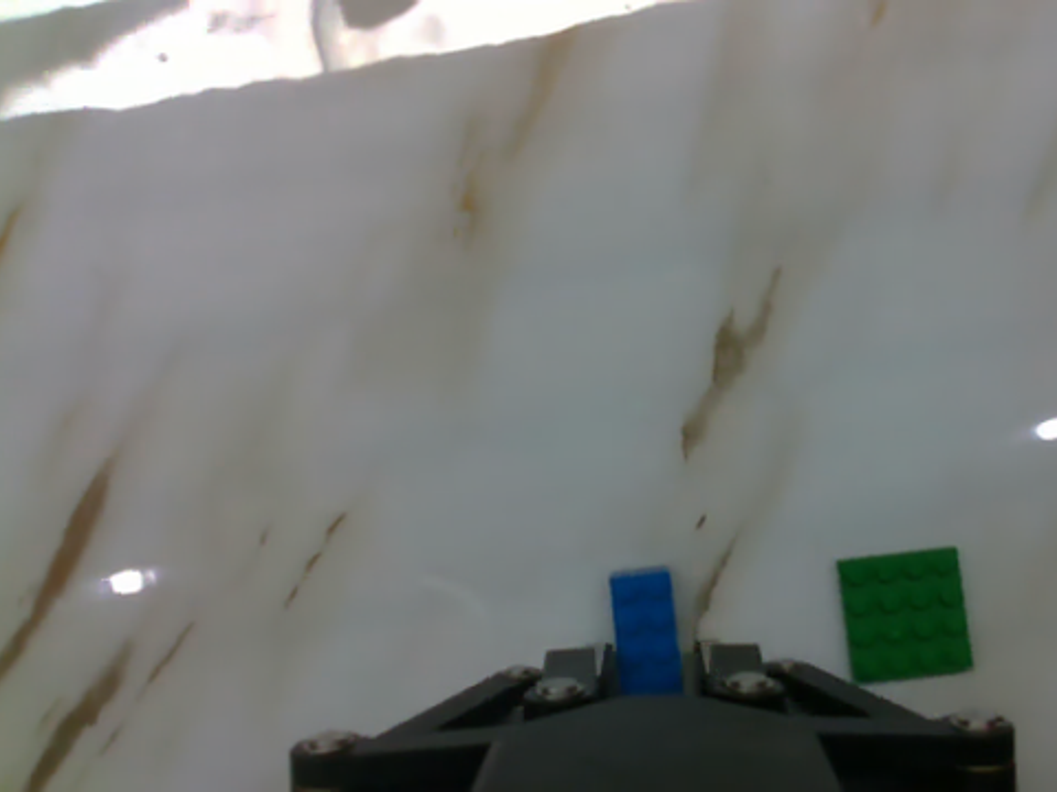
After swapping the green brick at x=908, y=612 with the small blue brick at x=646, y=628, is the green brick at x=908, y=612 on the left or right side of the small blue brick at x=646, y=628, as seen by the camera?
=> Left
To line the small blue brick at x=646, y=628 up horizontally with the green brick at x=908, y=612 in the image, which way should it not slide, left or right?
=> Left
